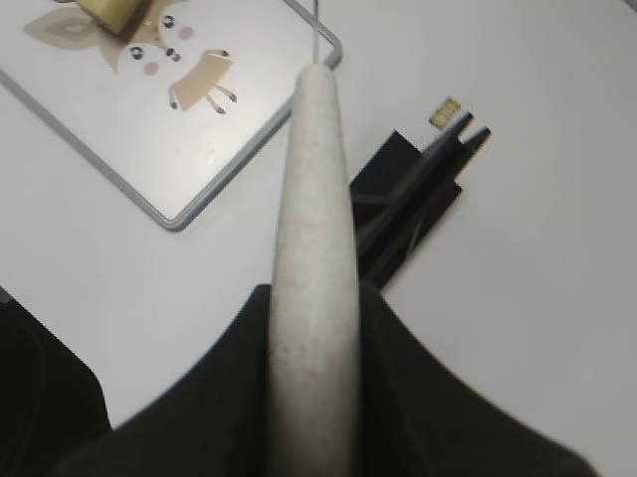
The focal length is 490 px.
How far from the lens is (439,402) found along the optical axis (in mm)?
71

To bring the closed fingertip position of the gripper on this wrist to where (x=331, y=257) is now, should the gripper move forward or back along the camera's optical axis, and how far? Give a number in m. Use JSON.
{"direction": "back", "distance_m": 0.019}

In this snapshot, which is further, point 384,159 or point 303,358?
point 384,159

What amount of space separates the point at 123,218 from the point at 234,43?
178 millimetres

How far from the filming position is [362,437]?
0.09 meters

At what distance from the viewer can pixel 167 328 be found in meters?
0.41

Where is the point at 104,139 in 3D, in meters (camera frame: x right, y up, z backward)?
(-0.182, 0.067, -0.414)

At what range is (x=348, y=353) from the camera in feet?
0.30

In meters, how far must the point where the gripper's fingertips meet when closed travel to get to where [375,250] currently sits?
0.19

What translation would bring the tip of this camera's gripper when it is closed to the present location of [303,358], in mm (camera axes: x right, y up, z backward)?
(-2, 0, 31)

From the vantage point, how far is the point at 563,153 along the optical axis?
447 millimetres

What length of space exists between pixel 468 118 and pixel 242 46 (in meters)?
0.21

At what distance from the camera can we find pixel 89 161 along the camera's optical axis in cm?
41.4

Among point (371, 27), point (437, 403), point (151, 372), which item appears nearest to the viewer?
point (437, 403)

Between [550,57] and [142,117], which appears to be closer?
[142,117]

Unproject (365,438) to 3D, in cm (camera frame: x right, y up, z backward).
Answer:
(0.9, -4.2, -9.3)

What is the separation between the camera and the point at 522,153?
0.44 metres

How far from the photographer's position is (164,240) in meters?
0.41

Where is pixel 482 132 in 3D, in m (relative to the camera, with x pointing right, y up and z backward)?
(0.106, 0.057, -0.320)

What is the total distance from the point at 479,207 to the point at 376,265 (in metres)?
0.18

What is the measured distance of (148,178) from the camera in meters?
0.41

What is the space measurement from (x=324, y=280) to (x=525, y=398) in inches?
15.70

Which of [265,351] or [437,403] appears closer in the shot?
[437,403]

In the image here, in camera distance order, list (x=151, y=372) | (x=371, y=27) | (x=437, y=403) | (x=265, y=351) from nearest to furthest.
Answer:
(x=437, y=403) < (x=265, y=351) < (x=151, y=372) < (x=371, y=27)

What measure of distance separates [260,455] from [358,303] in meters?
0.04

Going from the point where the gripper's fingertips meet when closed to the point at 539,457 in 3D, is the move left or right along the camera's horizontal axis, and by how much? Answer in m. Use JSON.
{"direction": "right", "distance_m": 0.026}

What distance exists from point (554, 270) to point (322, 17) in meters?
0.31
